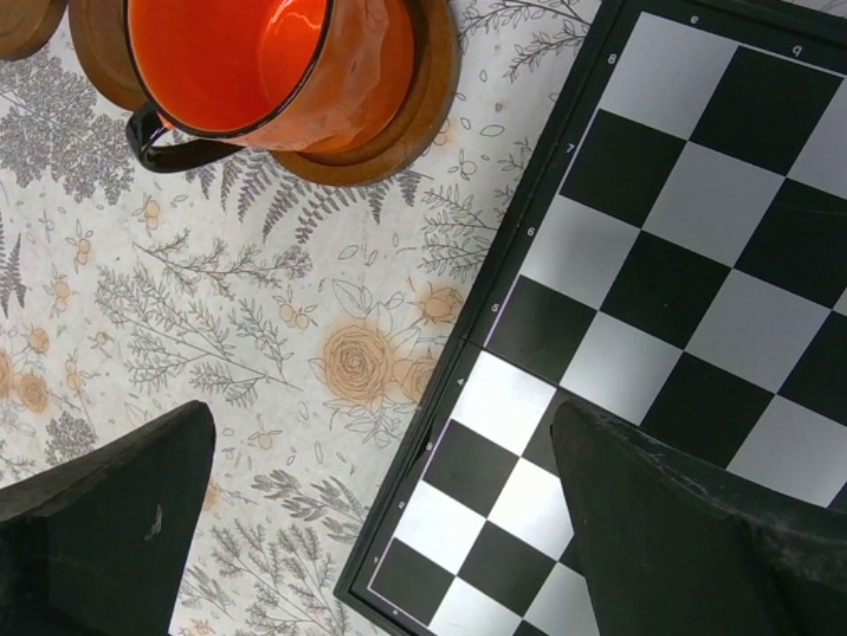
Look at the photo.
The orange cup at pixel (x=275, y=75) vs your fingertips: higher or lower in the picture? Higher
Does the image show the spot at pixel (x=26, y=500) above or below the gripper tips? Below
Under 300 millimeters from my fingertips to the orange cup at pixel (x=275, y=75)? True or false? True
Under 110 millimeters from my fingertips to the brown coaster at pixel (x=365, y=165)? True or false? False
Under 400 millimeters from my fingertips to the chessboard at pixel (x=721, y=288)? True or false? True
